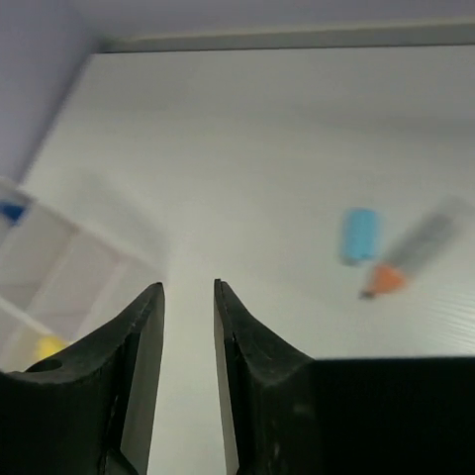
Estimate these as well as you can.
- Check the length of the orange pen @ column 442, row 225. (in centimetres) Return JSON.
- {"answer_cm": 10.5}
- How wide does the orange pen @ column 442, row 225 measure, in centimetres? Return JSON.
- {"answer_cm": 2.4}
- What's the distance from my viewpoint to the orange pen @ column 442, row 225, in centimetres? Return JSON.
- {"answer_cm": 29.7}
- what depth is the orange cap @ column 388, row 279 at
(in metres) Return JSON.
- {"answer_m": 0.298}
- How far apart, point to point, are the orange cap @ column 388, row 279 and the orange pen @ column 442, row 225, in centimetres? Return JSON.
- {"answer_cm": 5.9}
